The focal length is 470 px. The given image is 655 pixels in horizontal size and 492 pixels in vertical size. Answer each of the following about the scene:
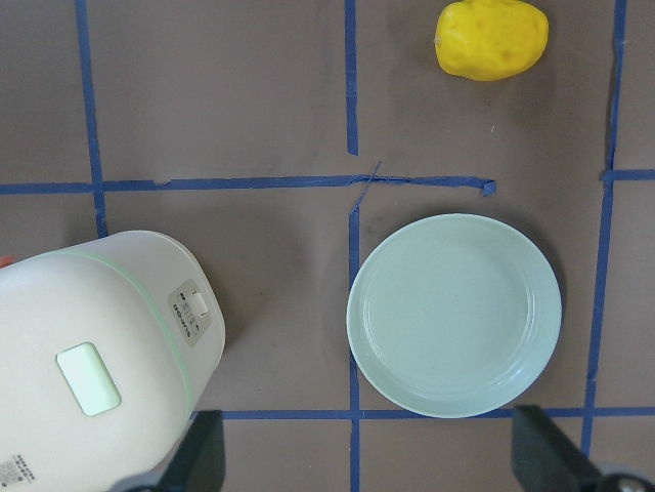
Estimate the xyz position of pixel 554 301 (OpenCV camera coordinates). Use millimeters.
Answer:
(205, 55, 439)

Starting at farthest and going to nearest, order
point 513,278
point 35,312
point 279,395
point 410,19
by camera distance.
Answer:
point 279,395 → point 513,278 → point 410,19 → point 35,312

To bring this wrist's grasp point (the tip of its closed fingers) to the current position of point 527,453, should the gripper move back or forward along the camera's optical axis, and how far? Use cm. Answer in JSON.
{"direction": "back", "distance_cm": 2.4}

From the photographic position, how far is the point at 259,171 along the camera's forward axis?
1.461 feet

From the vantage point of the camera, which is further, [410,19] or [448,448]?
[448,448]

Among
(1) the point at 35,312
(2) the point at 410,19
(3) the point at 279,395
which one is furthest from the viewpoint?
(3) the point at 279,395

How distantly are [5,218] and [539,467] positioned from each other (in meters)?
0.510

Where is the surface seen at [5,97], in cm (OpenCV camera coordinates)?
(-30.7, -13.6, 44.0)

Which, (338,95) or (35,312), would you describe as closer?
(35,312)

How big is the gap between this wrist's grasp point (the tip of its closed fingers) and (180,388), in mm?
198

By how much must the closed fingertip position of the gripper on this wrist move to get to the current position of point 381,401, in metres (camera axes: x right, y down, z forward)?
(0.038, 0.102, 0.325)

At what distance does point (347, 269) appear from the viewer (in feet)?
1.511

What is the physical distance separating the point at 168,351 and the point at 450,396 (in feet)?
0.931

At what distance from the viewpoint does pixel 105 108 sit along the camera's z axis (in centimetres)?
43.9

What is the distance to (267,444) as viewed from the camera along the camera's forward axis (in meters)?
0.497

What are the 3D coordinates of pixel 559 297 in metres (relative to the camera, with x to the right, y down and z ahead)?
(0.208, 0.051, 0.437)

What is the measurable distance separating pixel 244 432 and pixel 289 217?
231 mm

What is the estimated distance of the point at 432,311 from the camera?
456 millimetres

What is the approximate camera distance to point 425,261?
44.5 cm

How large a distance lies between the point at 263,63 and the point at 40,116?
217 millimetres

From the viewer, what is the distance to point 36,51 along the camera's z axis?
43.1 cm

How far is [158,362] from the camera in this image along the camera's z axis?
0.992ft

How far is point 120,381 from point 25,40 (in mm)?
339

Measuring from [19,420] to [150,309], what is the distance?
0.102 meters

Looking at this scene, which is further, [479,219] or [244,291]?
[244,291]

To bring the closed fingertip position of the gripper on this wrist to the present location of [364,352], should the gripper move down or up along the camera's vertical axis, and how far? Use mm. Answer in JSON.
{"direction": "down", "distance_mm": 45}

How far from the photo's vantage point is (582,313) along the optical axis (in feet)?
1.514
